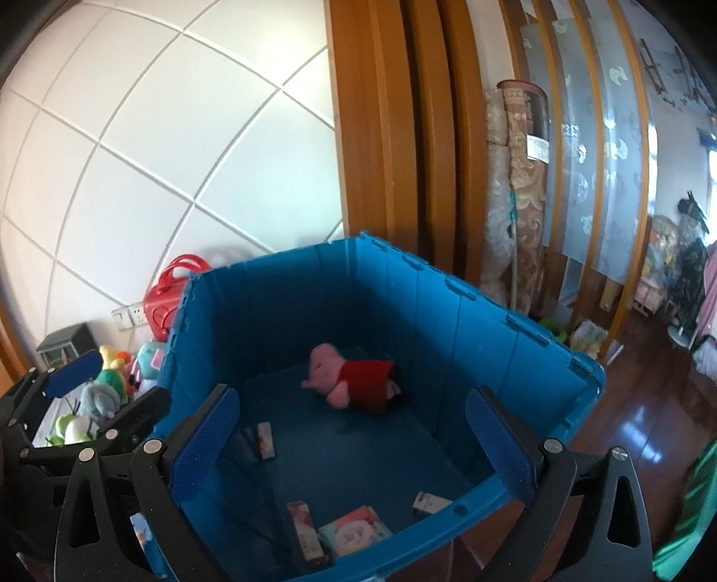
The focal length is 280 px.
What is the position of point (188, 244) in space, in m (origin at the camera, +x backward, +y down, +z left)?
(-0.704, -0.181, 0.490)

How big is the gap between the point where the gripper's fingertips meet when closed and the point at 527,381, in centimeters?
24.6

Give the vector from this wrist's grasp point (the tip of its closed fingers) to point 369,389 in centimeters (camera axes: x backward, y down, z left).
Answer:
(-38.6, 12.5, -2.9)

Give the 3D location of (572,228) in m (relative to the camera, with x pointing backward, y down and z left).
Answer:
(-0.901, -0.342, -0.963)

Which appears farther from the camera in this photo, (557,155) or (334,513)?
(557,155)

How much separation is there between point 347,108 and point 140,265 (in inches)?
29.97

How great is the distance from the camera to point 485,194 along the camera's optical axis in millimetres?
803

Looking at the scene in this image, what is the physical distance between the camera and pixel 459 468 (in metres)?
0.394

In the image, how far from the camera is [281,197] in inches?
29.39

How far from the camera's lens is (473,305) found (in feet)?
1.105

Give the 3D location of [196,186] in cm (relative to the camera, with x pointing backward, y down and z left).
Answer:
(-64.0, -33.8, 44.6)

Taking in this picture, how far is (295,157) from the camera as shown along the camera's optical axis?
0.706 meters

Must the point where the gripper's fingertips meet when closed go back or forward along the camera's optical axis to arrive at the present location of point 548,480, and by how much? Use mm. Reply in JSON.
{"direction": "back", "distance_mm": 80}

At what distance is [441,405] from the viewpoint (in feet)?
1.417

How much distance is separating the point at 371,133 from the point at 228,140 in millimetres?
401

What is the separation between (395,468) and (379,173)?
713 mm

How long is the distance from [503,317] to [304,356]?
498mm

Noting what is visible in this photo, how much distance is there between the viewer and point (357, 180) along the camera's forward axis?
2.293 ft

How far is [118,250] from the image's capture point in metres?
0.611

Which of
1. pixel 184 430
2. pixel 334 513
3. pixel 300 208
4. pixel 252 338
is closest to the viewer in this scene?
pixel 184 430

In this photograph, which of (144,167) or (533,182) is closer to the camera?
(144,167)

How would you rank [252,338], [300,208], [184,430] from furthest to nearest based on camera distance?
[300,208]
[252,338]
[184,430]

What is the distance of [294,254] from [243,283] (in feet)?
0.414

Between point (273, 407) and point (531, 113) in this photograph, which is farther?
point (531, 113)

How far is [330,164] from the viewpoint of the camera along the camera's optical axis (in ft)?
2.452

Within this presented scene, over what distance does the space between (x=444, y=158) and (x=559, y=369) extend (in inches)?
27.26

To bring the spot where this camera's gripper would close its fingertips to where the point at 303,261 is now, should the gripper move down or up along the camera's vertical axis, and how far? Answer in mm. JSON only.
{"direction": "up", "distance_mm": 134}
